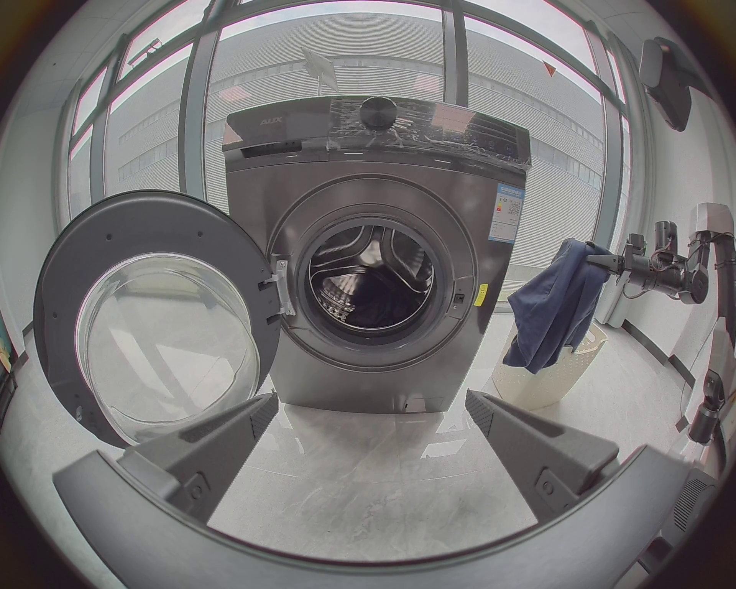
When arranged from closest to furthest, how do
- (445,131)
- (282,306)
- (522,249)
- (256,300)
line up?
(445,131)
(256,300)
(282,306)
(522,249)

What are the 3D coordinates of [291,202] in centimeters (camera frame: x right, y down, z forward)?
(-13.8, -16.5, 33.0)

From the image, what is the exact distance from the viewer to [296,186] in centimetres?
31.5

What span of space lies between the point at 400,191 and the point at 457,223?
0.391 feet

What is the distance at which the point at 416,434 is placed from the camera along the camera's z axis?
0.555m

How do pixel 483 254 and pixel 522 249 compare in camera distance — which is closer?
pixel 483 254

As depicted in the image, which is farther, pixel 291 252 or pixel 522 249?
pixel 522 249

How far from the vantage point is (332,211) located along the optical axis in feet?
1.118

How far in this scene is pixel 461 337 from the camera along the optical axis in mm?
454

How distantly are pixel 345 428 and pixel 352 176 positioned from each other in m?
0.691

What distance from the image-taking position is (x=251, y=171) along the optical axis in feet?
0.977

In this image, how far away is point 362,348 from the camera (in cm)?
48.0

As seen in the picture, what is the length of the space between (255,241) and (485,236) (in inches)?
17.84

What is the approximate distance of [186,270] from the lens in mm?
214

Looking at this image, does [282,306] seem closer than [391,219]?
No

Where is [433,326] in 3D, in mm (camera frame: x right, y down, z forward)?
(153, 77, 447)

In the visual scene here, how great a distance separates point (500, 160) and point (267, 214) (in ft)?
1.431

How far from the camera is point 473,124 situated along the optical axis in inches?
9.80

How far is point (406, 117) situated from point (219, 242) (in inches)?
13.99

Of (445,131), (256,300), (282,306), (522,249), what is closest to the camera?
(445,131)

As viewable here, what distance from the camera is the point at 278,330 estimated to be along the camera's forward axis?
1.306ft

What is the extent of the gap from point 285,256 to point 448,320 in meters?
0.382

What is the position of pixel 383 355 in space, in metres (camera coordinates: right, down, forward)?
(0.039, 0.158, 0.491)
